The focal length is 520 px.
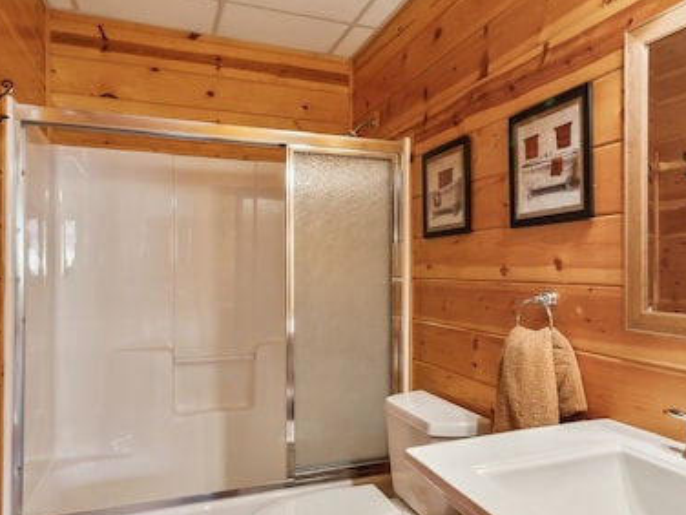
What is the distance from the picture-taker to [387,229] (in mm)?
2253

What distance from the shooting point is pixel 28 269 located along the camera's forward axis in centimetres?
212

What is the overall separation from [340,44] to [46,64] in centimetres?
135

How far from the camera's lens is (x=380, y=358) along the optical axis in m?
2.19

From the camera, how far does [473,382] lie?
67.6 inches

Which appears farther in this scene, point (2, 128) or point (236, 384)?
point (236, 384)

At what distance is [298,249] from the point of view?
84.0 inches

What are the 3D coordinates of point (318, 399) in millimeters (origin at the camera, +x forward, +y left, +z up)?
(2128, 95, -590)

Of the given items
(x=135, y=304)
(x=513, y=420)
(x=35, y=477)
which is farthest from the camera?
(x=135, y=304)

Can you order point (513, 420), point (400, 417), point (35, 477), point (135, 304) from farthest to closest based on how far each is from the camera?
point (135, 304)
point (35, 477)
point (400, 417)
point (513, 420)

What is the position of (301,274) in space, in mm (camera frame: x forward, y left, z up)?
(2134, 160, -75)

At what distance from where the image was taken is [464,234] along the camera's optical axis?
1829 millimetres

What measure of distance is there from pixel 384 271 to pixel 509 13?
42.7 inches

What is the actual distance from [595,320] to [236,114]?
2111mm

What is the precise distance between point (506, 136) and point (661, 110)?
1.80ft

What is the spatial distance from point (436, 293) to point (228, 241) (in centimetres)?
121

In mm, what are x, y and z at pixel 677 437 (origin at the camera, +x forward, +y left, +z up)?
(1005, -699, -375)

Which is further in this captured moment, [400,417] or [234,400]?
[234,400]

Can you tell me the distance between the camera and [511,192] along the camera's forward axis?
1.54 metres

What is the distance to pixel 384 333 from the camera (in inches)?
86.8

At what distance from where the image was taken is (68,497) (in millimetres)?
2157

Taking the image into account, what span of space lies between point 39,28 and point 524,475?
2.57 m

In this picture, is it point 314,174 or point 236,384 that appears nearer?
point 314,174
